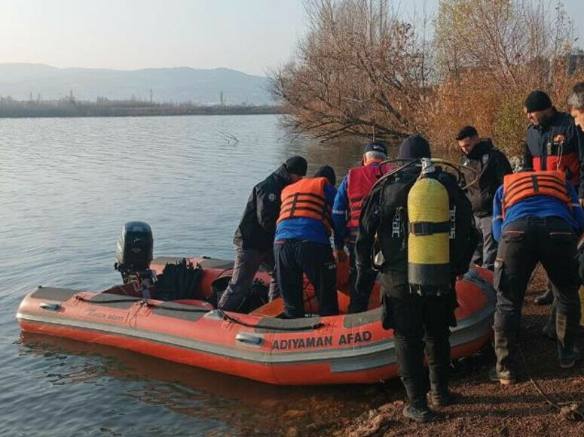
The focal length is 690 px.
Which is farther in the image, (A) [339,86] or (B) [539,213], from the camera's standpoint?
(A) [339,86]

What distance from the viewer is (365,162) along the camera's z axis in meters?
5.79

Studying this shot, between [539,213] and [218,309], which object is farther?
[218,309]

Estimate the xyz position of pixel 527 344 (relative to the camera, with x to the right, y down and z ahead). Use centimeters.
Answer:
(176, 94, 505)

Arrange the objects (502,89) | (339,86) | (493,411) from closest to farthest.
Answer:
(493,411) → (502,89) → (339,86)

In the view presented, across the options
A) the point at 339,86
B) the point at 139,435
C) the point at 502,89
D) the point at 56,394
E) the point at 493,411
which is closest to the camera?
the point at 493,411

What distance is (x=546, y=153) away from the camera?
5.44 meters

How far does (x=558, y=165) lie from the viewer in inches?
212

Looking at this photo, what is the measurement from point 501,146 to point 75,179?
13.4 meters

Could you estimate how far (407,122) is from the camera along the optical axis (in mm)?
24173

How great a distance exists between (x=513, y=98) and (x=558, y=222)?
467 inches

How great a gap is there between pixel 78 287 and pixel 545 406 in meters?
7.37

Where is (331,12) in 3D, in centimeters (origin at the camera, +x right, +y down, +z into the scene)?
(170, -893, 2976)

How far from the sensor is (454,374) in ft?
16.3

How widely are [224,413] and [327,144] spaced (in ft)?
85.2

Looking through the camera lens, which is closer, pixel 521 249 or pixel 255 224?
pixel 521 249

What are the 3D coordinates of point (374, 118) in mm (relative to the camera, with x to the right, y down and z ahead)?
(3060, -3729, 25493)

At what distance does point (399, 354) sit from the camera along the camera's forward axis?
4.09m

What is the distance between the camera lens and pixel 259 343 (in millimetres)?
5557

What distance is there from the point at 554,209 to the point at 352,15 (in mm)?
26900

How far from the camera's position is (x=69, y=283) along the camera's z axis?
10084 mm

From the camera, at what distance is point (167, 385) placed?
20.2 feet

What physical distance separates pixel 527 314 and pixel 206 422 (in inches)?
110
